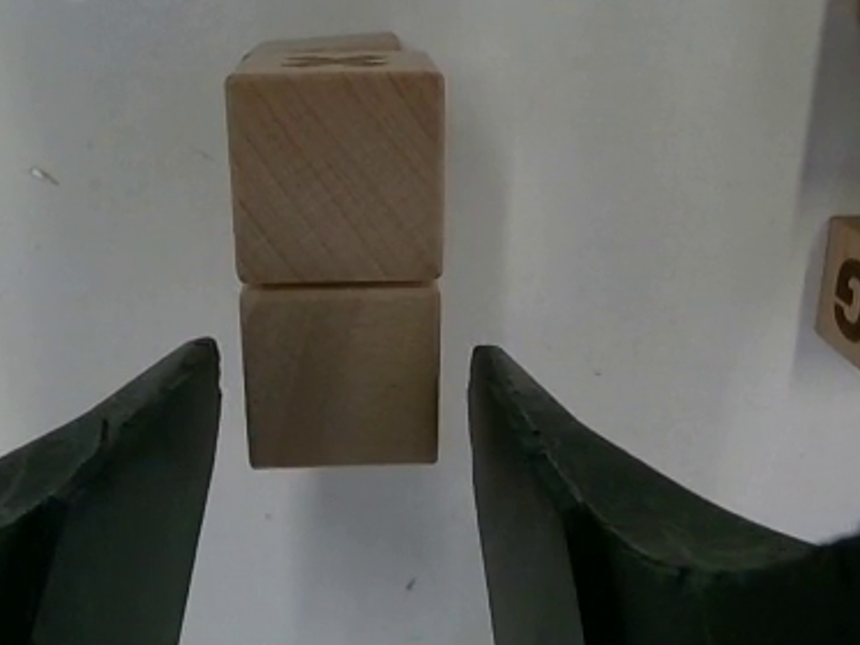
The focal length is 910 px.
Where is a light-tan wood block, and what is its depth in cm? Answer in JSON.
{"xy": [337, 134], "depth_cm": 12.5}
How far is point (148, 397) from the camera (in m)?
0.12
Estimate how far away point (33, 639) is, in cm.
7.2
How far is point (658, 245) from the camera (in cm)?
20.8
